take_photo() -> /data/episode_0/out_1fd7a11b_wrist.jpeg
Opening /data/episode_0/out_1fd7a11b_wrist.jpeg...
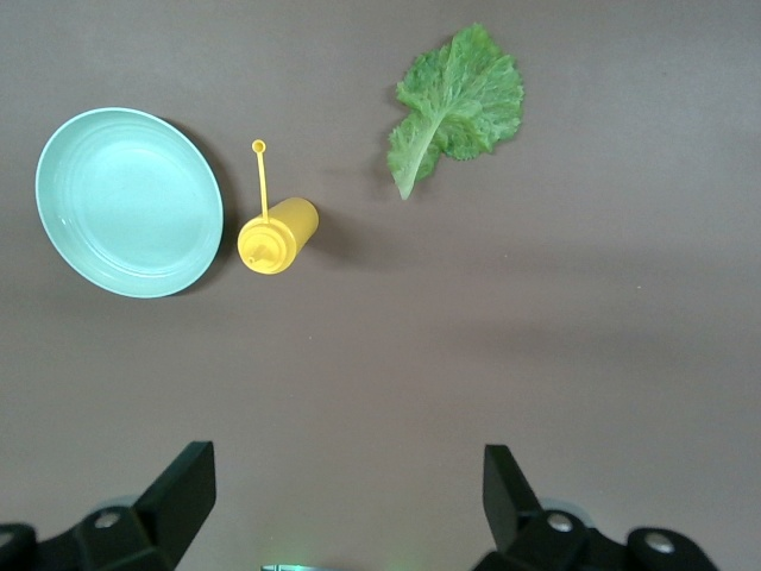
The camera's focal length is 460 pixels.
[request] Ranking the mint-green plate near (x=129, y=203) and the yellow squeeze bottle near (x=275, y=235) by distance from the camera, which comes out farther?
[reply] mint-green plate
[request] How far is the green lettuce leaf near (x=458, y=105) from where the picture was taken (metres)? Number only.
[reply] 0.445
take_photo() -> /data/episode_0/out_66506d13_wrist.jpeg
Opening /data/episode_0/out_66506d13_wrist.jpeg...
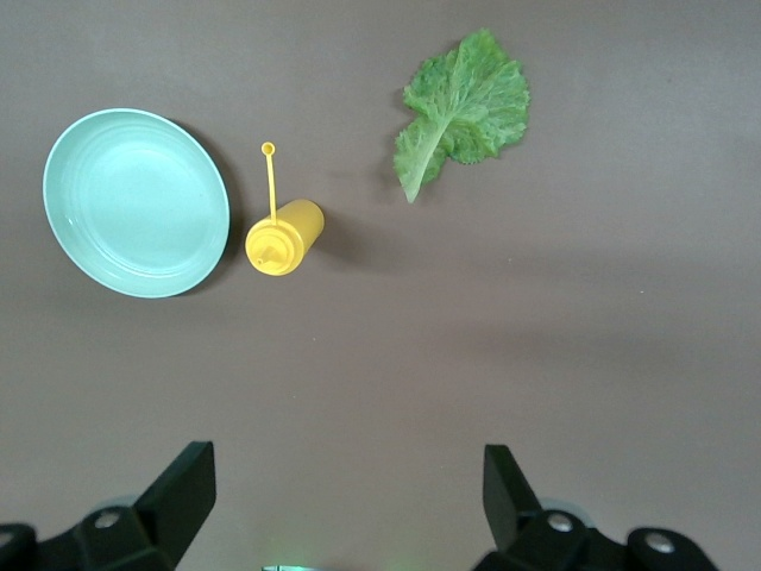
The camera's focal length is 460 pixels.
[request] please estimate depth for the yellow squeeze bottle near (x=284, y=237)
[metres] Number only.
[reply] 0.363
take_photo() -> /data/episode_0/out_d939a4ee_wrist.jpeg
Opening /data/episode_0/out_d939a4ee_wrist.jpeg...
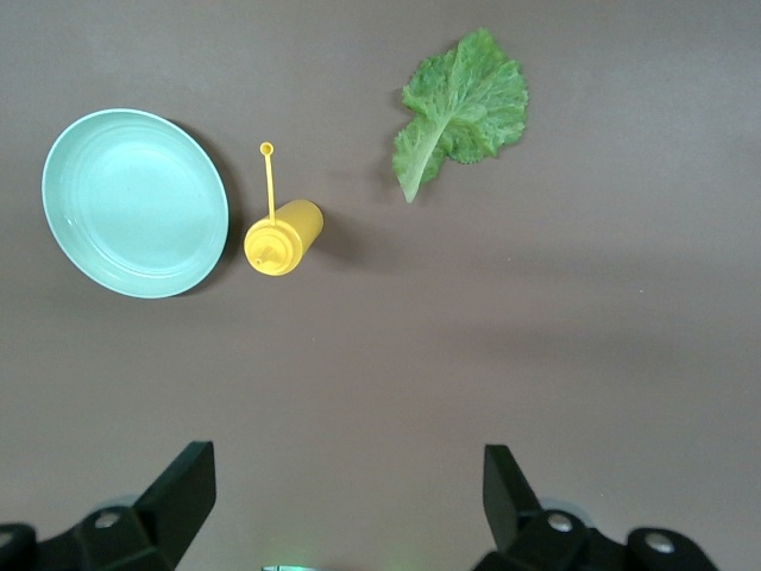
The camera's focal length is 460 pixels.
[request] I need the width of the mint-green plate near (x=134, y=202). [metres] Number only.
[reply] 0.201
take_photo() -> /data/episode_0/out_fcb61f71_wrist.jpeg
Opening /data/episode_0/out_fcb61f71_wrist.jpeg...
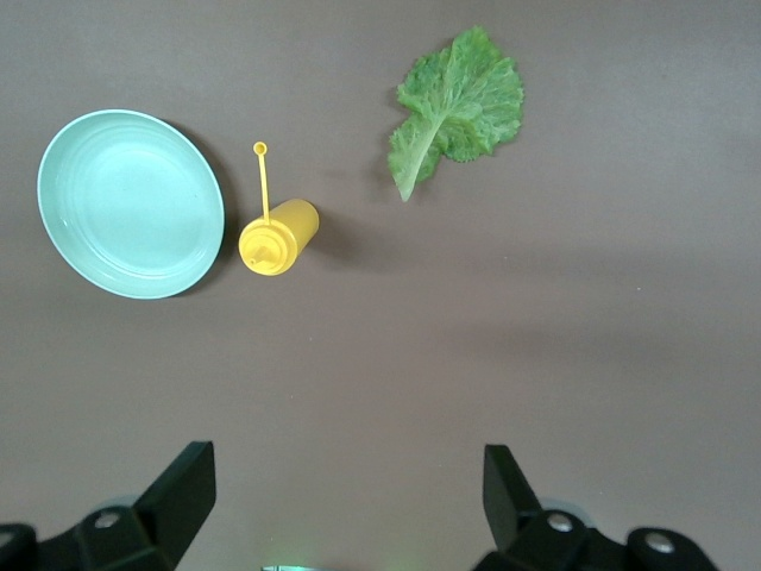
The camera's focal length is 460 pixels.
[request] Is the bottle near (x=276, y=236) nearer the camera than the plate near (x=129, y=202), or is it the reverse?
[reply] bottle
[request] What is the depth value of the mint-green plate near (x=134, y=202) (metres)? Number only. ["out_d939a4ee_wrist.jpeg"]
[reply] 0.501
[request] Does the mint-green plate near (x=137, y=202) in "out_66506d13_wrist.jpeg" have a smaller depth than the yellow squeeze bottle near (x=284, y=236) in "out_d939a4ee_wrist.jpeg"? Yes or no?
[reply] No
